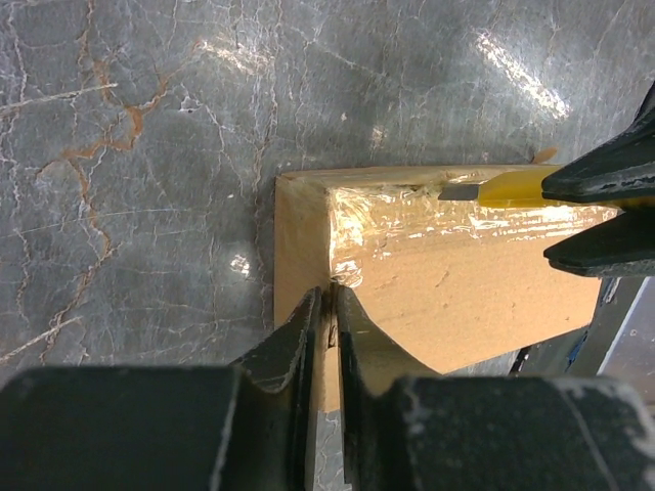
Question: Camera-to-point <228, 179> range? No need to be exact.
Answer: 7 in from the camera.

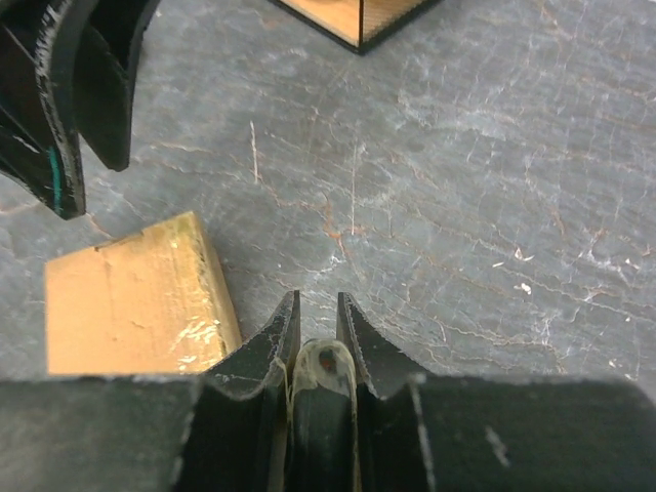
Question: Camera-to-point <169, 277> range? No need to be exact.
Answer: 9 in from the camera.

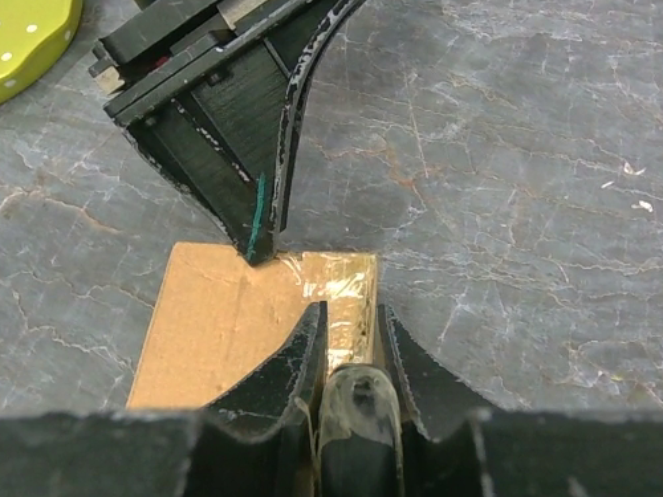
Question: Camera-to-point <520, 29> range? No need to be exact.
Answer: 14 in from the camera.

